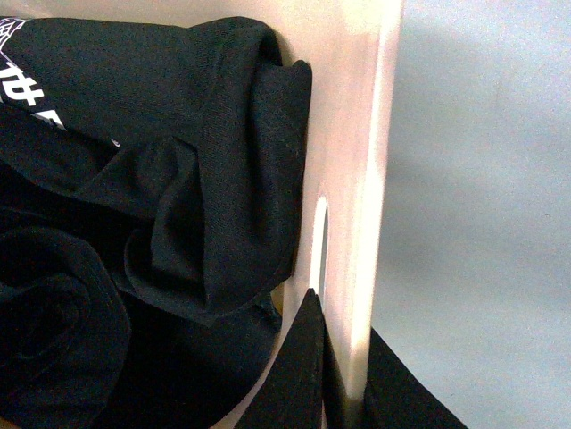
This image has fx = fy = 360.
Where is the slot handle at pixel (319, 232) left-right relative to the gripper fingers, and how far?
Right by 0.3 centimeters.
After a 3 centimeters push forward along its pointing axis, is the end effector still shy of the slot handle at pixel (319, 232)? Answer yes or no.
No.
